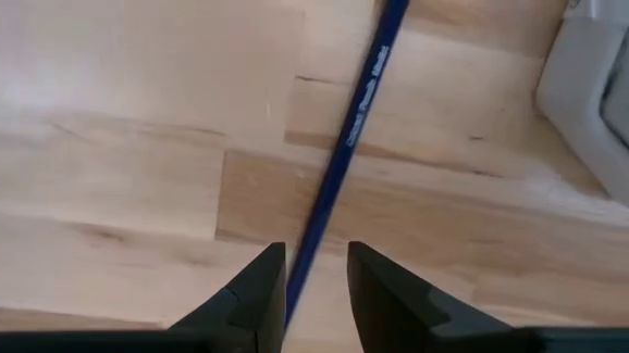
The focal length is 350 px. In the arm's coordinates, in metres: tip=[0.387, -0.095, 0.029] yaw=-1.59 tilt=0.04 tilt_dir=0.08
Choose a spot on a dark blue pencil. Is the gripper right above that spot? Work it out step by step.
Dark blue pencil: pixel (349, 131)
Spot straight below the gripper: (314, 213)
Gap right in the picture ~ 0.013 m
Gap up in the picture ~ 0.032 m
Picture right, in the arm's axes = (cos(yaw), sin(yaw)) = (cos(-1.59), sin(-1.59)) = (-0.019, -1.000)
Picture up, in the arm's axes = (-sin(yaw), cos(yaw)) = (1.000, -0.019)
Move = gap right * picture right + gap up * picture up = 0.013 * (-0.019, -1.000) + 0.032 * (1.000, -0.019) = (0.032, -0.014) m
Goal = tip + move = (0.387, -0.095) + (0.032, -0.014) = (0.419, -0.109) m
Length of the move = sqrt(0.032**2 + (-0.014)**2) = 0.035 m
Lined up (within 0.02 m)? 0.035 >= 0.02, so no
